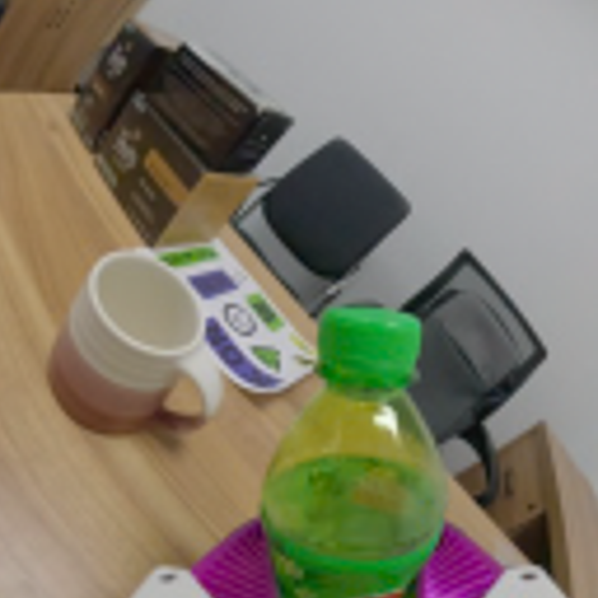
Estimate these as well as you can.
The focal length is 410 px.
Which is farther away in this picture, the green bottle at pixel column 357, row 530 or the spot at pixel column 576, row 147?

In this photo, of the green bottle at pixel column 357, row 530 and the spot at pixel column 576, row 147, the more distant one is the spot at pixel column 576, row 147.

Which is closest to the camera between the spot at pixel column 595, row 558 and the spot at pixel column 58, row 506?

Out of the spot at pixel column 595, row 558 and the spot at pixel column 58, row 506, closest to the camera is the spot at pixel column 58, row 506.

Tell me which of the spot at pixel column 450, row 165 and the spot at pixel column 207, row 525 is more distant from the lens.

Checking the spot at pixel column 450, row 165 against the spot at pixel column 207, row 525, the farther from the camera turns out to be the spot at pixel column 450, row 165.

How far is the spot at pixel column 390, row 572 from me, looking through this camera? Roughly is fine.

The spot at pixel column 390, row 572 lies at roughly 8 centimeters from the camera.

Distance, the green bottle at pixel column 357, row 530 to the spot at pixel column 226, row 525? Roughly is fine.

Taking depth into account, the green bottle at pixel column 357, row 530 and the spot at pixel column 226, row 525 are 18 centimeters apart.

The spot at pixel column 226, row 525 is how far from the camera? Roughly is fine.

The depth at the spot at pixel column 226, row 525 is 23 centimeters.

